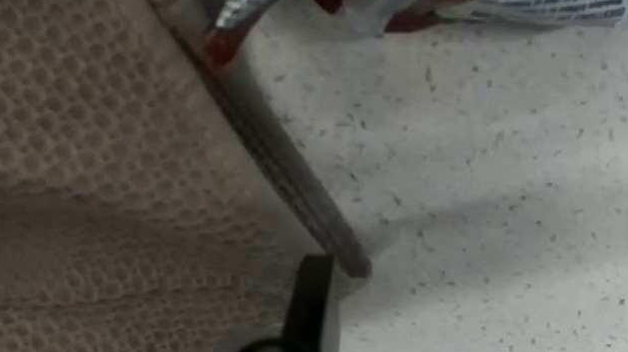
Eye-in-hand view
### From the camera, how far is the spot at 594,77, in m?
0.204 meters, roughly.

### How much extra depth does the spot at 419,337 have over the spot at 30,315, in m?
by 0.040 meters

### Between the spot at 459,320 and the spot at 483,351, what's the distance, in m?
It comes to 0.019 meters.

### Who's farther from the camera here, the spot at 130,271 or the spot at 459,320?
It's the spot at 459,320.

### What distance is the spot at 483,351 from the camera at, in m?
About 0.267 meters.

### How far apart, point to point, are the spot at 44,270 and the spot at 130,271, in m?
About 0.029 meters, straight-line.

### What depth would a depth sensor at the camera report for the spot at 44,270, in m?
Maybe 0.221 meters.

